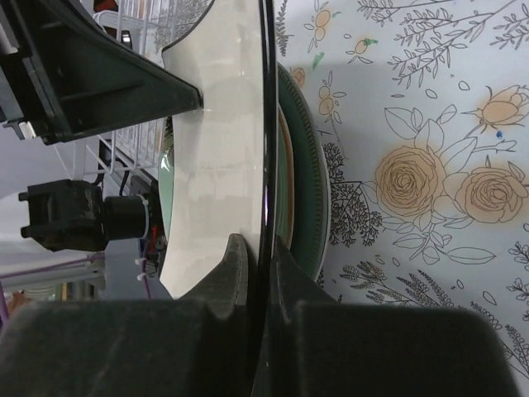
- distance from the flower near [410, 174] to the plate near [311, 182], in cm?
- Roughly 5.8 cm.
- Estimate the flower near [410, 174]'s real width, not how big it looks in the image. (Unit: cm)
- Just about 3.7 cm.
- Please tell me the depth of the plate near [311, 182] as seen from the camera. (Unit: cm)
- Looks like 16.8 cm.
